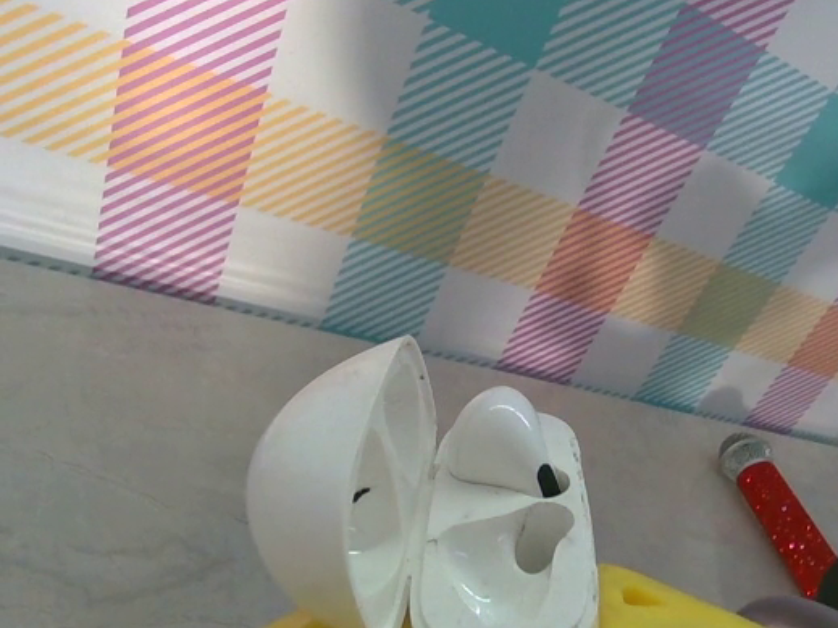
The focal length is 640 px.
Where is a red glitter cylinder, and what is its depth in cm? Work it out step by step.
Pixel: (804, 552)
Endpoints: (760, 524), (797, 501)
Apparent size = √((797 − 760)² + (524 − 501)²) = 44 px
Actual size ≈ 3.8 cm
Depth = focal length × actual size / apparent size = 640 × 3.8 / 44 = 55.3 cm
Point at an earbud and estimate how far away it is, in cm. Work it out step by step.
Pixel: (496, 443)
Endpoints: (497, 486), (518, 392)
Apparent size = √((518 − 497)² + (486 − 392)²) = 96 px
Actual size ≈ 1.3 cm
Depth = focal length × actual size / apparent size = 640 × 1.3 / 96 = 8.7 cm
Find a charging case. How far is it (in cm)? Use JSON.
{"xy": [367, 531], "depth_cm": 6.8}
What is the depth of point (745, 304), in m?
0.679
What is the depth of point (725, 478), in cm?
63.4
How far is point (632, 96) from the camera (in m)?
0.511
